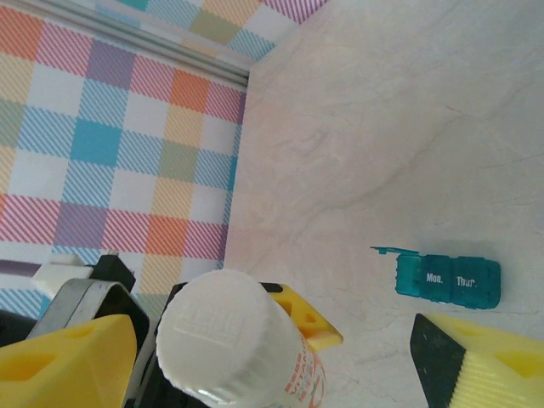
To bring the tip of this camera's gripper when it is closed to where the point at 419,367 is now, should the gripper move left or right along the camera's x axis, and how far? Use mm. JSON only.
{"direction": "right", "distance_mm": 39}

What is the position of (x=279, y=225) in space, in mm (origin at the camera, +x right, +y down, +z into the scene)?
(19, 35, 571)

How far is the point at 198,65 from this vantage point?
2.620 feet

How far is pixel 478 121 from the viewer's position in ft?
0.99

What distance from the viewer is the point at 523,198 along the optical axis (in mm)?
261

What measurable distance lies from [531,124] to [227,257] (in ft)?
1.93

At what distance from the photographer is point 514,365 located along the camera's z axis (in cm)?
6.9

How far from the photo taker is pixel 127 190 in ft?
2.37

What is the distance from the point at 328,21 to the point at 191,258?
56.6 cm

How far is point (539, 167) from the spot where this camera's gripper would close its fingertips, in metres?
0.27

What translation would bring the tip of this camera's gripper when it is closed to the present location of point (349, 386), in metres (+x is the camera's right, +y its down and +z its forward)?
(0.092, 0.173, 0.288)

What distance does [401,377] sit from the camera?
326 mm

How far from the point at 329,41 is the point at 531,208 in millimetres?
395

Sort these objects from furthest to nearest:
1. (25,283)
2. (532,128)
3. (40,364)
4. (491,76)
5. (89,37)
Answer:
(89,37) → (25,283) → (491,76) → (532,128) → (40,364)

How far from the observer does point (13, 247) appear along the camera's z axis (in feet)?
2.03

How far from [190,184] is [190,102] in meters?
0.20

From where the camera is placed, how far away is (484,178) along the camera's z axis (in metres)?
0.29

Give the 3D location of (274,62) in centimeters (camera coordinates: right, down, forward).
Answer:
(1.3, -29.7, 69.3)

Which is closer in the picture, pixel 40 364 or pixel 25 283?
pixel 40 364

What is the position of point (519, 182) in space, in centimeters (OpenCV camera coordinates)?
(20.2, -1.8, 26.5)

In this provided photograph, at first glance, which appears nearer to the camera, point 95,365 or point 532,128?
point 95,365

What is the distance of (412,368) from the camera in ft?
1.04

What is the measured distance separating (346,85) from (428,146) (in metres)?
0.18

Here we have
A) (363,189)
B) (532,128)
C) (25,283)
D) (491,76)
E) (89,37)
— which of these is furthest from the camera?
(89,37)

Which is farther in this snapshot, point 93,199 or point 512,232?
point 93,199

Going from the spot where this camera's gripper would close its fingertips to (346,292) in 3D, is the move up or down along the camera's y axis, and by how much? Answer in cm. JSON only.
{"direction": "down", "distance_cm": 7.3}

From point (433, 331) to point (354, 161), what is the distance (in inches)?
14.69
